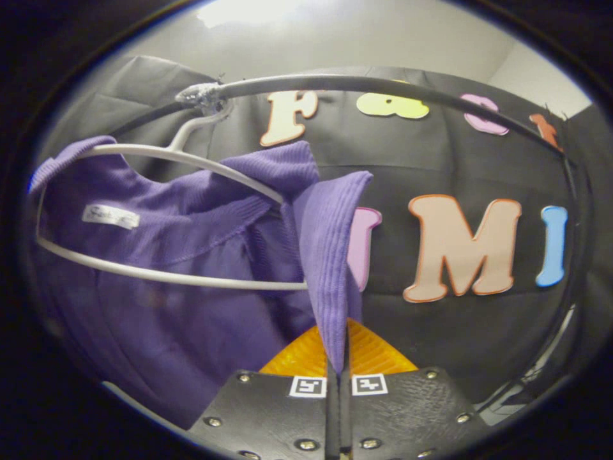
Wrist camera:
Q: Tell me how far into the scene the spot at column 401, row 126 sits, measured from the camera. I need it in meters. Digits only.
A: 0.469
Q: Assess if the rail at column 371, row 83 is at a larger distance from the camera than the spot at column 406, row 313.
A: No.
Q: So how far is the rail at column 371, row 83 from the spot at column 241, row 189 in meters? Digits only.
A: 0.150
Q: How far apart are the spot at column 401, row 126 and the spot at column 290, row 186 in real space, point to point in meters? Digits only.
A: 0.512
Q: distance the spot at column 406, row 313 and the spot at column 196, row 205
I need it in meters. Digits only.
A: 0.500
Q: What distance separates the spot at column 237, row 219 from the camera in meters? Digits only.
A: 0.168
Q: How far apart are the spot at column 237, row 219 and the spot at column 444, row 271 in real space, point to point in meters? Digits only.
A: 0.455
